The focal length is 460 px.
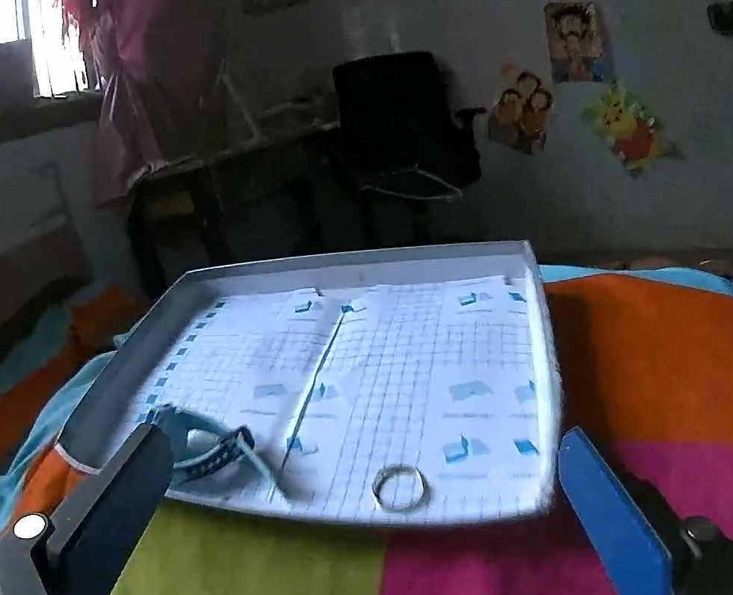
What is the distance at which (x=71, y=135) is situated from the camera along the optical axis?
1038 mm

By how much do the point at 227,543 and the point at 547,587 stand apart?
19.3 centimetres

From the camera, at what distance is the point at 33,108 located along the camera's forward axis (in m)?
0.902

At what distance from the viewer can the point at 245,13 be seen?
184.2cm

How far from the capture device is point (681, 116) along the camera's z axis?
152.5 centimetres

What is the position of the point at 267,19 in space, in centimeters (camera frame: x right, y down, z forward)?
(-48.5, -137.0, 193.5)

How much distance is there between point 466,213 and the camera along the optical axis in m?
2.058

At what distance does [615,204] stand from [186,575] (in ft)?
6.772

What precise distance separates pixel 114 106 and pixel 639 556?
147.2 cm

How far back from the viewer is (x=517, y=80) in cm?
173.4

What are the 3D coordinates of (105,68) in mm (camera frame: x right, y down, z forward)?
(-818, -721, 1146)

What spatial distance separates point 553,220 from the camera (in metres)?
1.932

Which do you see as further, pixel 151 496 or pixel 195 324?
pixel 195 324

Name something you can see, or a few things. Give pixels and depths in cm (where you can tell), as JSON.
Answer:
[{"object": "metal ring", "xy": [400, 486]}, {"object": "tray", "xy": [545, 360], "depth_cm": 26.4}]

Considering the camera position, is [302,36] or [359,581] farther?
[302,36]

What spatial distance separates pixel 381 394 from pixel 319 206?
2.002 m

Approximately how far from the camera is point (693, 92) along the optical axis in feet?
4.784

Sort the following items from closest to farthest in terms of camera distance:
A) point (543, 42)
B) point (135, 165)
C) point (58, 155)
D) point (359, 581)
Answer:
1. point (359, 581)
2. point (58, 155)
3. point (135, 165)
4. point (543, 42)
